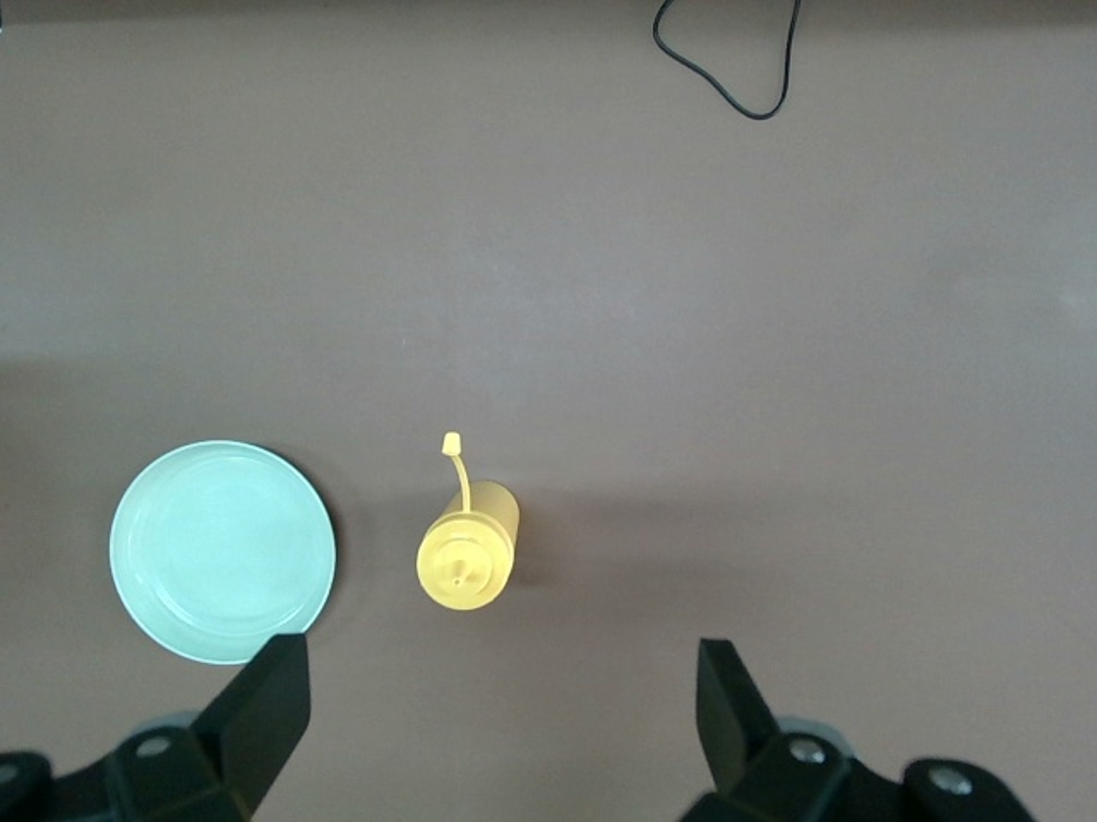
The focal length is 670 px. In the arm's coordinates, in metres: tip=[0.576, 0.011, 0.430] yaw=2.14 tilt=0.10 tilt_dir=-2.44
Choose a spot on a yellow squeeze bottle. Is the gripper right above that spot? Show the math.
Yellow squeeze bottle: at (467, 552)
Where the gripper would land: (543, 474)
Gap right in the image: about -0.046 m
Gap up in the image: about -0.032 m
Image right, in the arm's axes = (cos(yaw), sin(yaw)) = (cos(2.14), sin(2.14)) = (-0.539, 0.842)
Image up, in the arm's axes = (-sin(yaw), cos(yaw)) = (-0.842, -0.539)
Move = gap right * image right + gap up * image up = -0.046 * (-0.539, 0.842) + (-0.032) * (-0.842, -0.539) = (0.052, -0.021) m
New position = tip + move = (0.576, 0.011) + (0.052, -0.021) = (0.628, -0.010) m
Length of the move = sqrt(0.052^2 + (-0.021)^2) = 0.056 m
Lined up (within 0.02 m)? 0.056 >= 0.02, so no
